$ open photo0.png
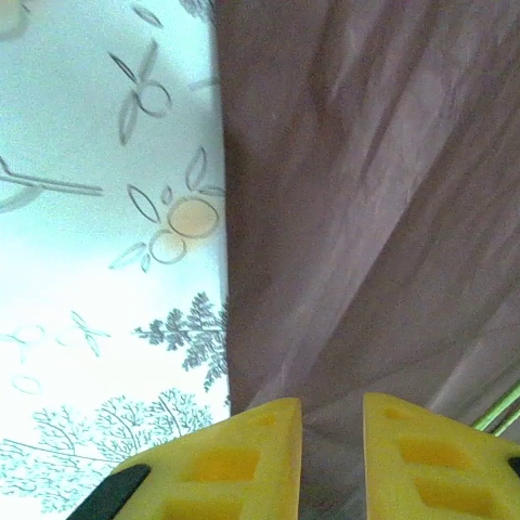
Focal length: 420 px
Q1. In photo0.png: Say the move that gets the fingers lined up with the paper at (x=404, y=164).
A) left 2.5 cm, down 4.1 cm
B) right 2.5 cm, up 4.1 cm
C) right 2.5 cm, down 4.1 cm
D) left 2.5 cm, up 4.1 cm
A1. B

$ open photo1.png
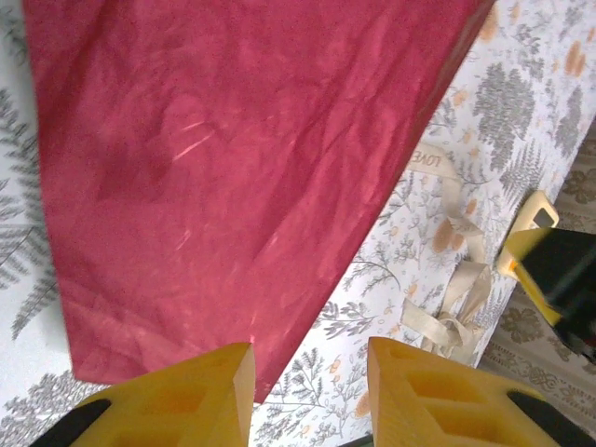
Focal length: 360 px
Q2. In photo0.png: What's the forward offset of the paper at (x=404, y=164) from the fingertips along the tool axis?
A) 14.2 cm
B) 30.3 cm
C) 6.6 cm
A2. C

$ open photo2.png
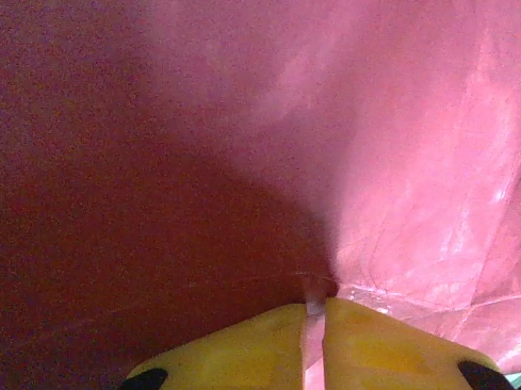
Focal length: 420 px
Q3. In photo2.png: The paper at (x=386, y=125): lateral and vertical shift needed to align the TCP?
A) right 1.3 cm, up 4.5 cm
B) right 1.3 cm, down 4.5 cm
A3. A

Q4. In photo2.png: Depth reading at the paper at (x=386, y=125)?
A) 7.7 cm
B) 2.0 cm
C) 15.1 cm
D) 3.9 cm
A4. A

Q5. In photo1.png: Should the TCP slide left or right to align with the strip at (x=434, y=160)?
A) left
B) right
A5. B

